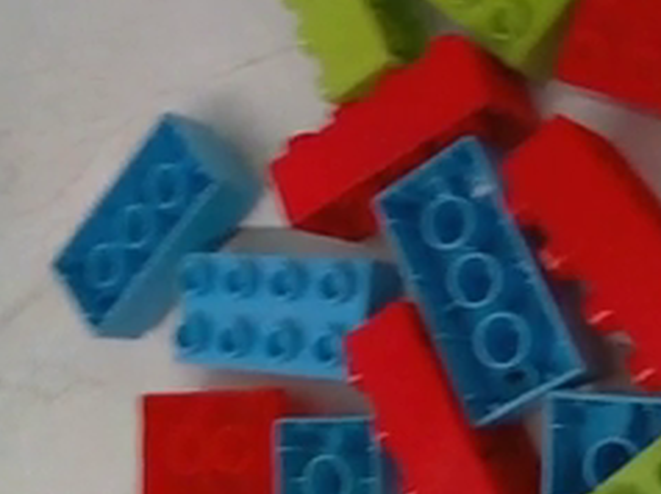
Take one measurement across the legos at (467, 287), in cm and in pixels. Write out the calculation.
Physical size ≈ 2.9 cm
Edge pixels: (423, 310), (532, 254)
Apparent size = sqrt((532 - 423)^2 + (310 - 254)^2) = 123 px
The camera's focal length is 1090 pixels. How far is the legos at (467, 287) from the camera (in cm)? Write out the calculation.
Distance from the camera = focal length * physical size / apparent size = 1090 * 2.9 / 123 = 25.7 cm
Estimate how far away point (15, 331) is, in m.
0.374
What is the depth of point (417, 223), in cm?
27.4
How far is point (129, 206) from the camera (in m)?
0.322
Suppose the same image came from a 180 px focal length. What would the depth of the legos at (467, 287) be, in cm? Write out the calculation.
Distance from the camera = focal length * physical size / apparent size = 180 * 2.9 / 123 = 4.2 cm
